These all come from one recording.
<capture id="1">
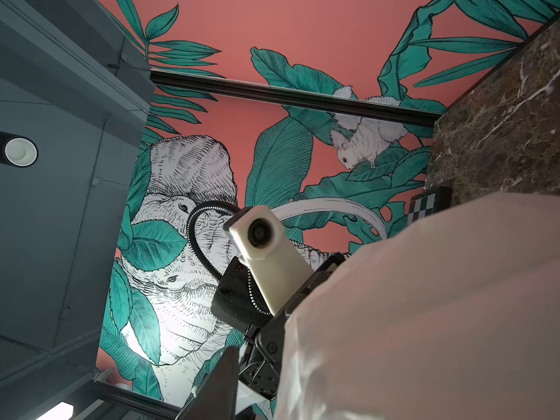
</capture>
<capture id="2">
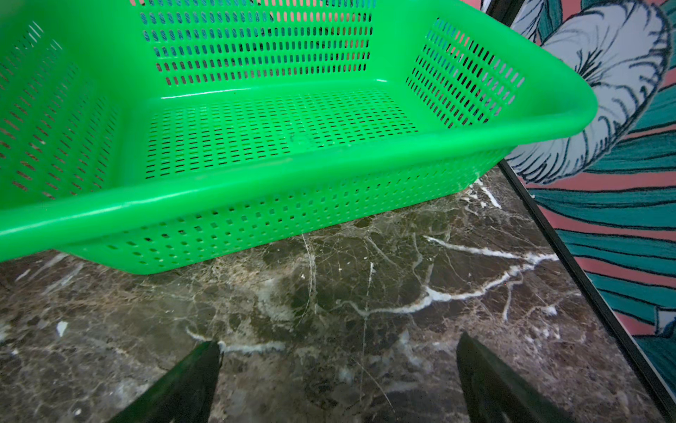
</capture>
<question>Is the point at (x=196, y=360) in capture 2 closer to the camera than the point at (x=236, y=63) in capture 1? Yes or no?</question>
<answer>yes</answer>
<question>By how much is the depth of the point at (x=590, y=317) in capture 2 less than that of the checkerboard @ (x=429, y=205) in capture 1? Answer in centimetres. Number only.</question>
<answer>38.9</answer>
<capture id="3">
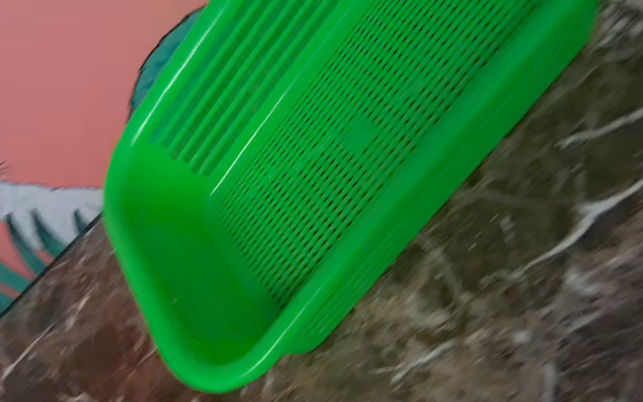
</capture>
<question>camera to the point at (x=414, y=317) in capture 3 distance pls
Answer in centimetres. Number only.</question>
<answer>33.2</answer>
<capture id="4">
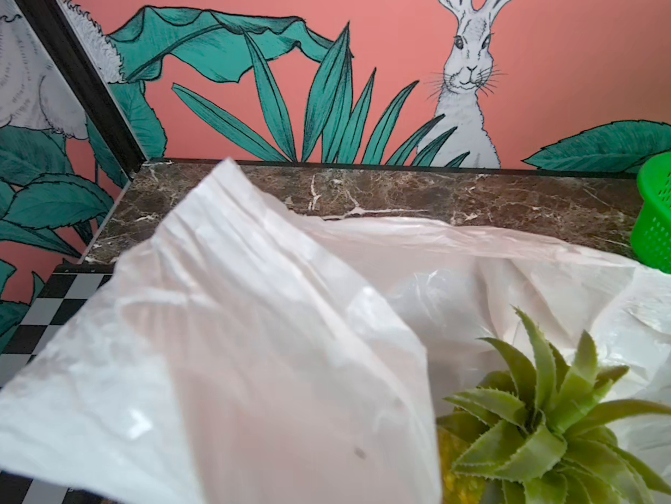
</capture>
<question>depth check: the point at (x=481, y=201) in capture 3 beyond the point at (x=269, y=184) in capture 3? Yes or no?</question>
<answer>no</answer>
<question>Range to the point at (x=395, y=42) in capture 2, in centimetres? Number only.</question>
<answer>29.9</answer>
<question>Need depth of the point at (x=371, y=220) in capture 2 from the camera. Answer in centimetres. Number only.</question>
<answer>20.3</answer>
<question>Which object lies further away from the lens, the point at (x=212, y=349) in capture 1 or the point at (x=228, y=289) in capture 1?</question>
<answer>point at (x=212, y=349) in capture 1</answer>
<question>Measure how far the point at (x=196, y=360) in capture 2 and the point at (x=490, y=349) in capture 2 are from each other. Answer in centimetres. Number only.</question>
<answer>17.3</answer>
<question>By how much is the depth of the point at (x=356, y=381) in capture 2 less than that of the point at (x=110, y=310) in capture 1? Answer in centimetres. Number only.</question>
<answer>65.1</answer>
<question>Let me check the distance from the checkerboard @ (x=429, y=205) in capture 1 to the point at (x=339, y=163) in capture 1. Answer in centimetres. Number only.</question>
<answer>28.5</answer>
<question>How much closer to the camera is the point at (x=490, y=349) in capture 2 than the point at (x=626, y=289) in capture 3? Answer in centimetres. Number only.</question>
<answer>11.9</answer>
